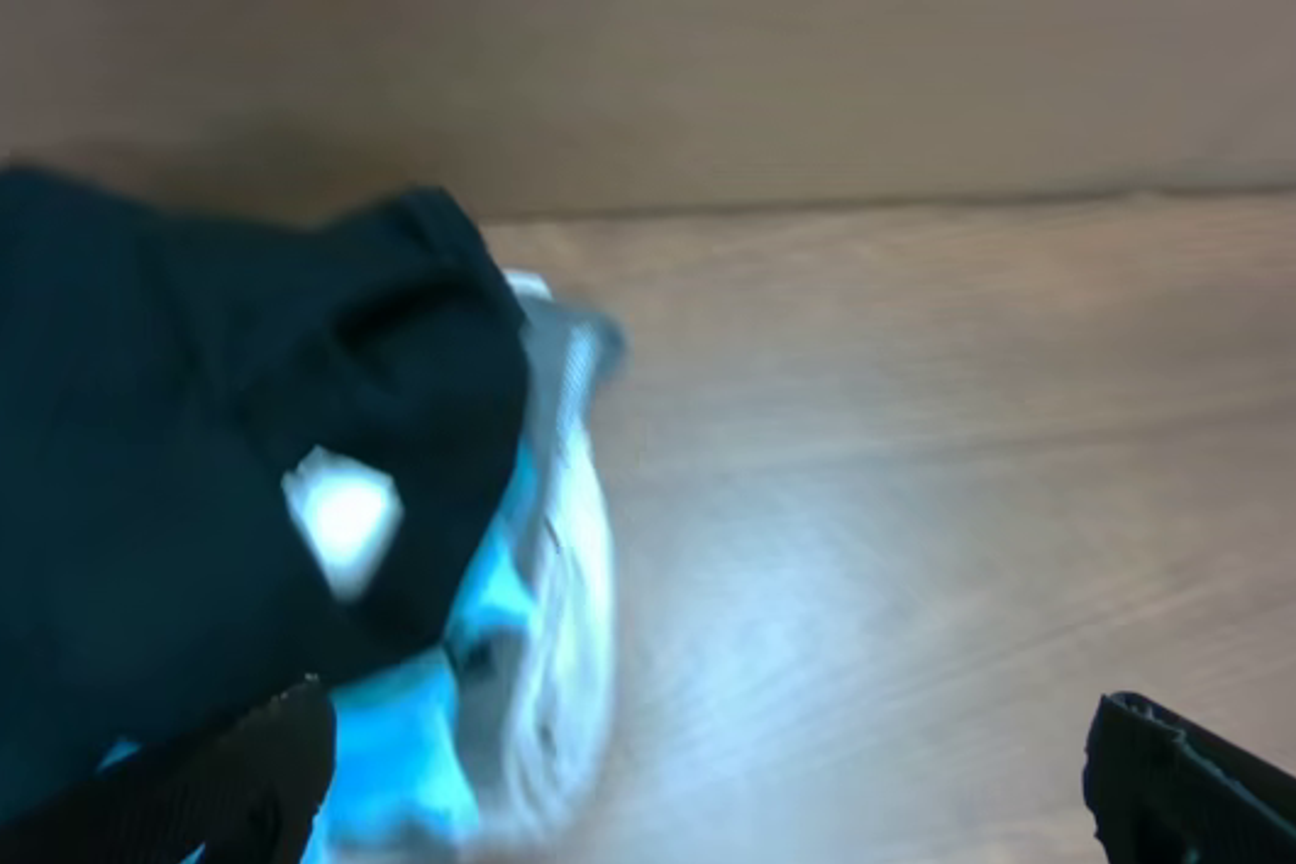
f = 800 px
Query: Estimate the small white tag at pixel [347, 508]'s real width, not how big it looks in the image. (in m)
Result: 0.027 meters
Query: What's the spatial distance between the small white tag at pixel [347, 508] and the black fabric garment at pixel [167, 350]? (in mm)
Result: 60 millimeters
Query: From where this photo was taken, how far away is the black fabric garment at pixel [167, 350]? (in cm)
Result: 20.0 centimeters
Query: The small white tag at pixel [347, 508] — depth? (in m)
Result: 0.222 meters
